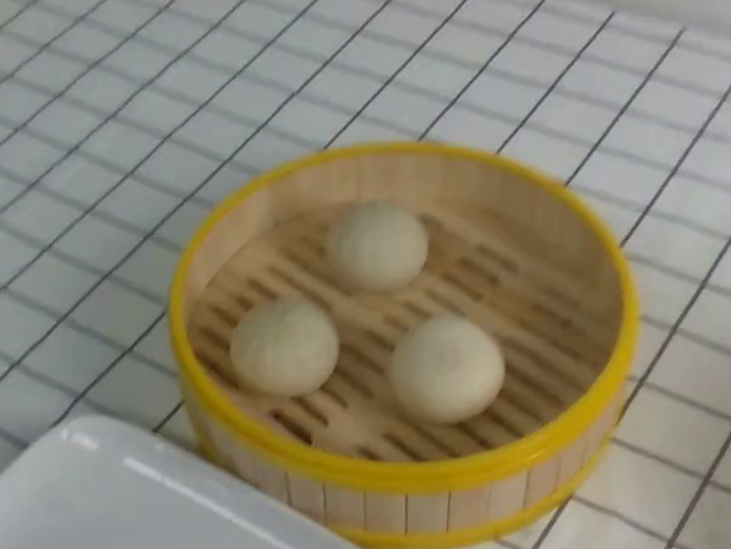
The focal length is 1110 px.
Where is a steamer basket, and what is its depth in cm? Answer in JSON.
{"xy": [412, 487], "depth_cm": 46.5}
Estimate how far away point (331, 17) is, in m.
0.77
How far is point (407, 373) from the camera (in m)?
0.51
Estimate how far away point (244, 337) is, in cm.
52.9
